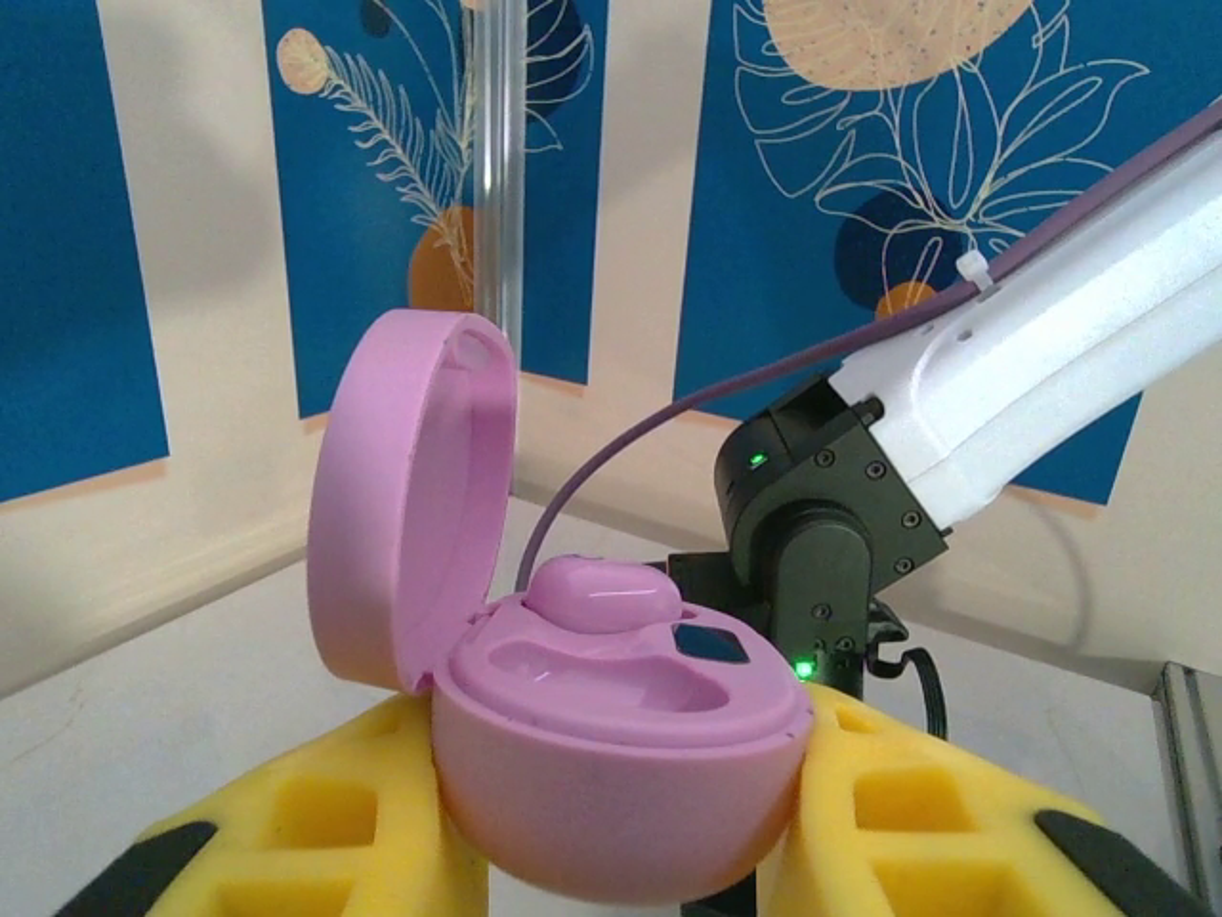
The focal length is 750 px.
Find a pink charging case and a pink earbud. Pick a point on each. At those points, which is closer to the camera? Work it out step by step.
Pink charging case: pixel (621, 730), depth: about 6.1 cm
Pink earbud: pixel (579, 593), depth: about 8.3 cm
Depths: 6.1 < 8.3
Closer: pink charging case
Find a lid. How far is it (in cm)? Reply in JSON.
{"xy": [413, 381], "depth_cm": 6.5}
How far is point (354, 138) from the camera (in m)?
0.693
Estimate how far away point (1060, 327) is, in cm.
23.2
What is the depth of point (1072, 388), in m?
0.240
